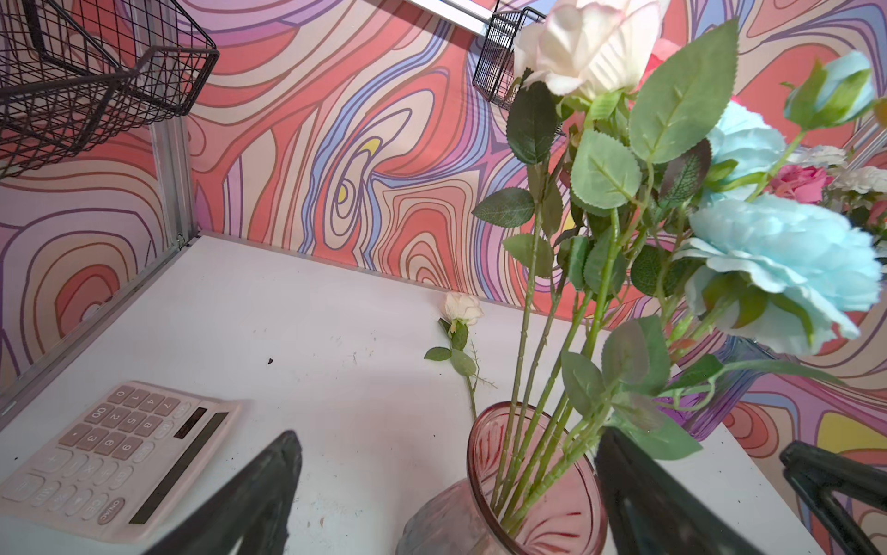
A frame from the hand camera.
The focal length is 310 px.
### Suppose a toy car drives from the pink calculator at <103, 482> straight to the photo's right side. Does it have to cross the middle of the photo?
yes

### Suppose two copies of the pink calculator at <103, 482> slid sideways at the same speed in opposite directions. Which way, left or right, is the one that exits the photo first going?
left

